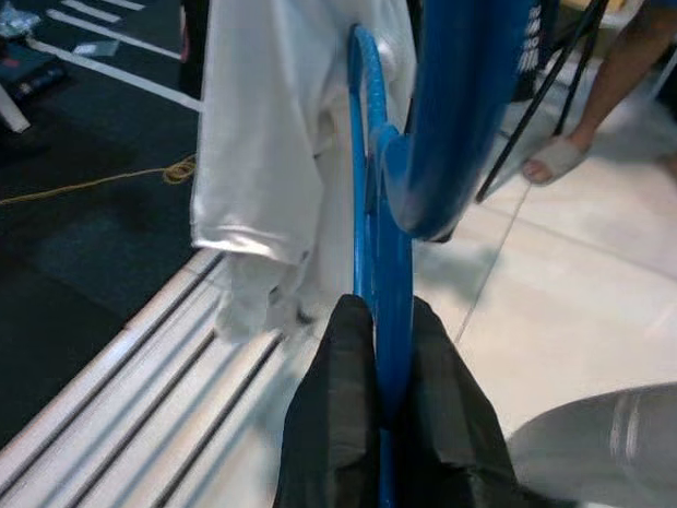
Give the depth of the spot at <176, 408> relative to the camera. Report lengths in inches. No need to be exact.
33 inches
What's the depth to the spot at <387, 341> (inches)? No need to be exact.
3 inches
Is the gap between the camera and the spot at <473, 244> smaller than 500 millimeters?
no
